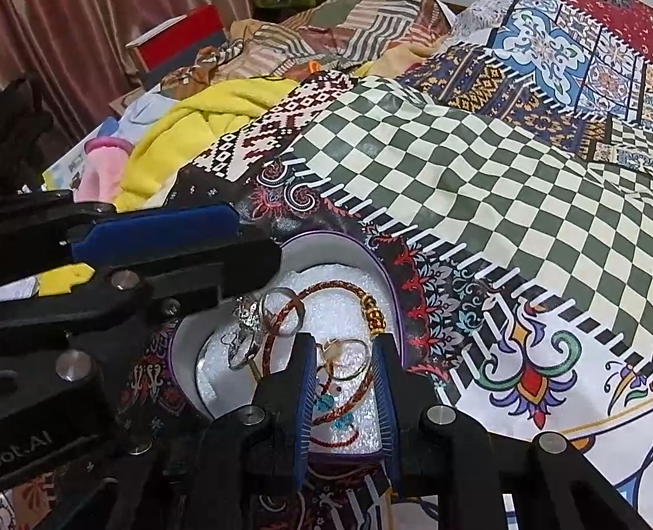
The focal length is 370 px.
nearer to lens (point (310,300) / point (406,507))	point (406,507)
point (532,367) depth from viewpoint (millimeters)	131
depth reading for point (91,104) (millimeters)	1226
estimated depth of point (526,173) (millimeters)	185
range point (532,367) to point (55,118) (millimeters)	1752
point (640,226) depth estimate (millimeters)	146
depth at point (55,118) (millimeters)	1161
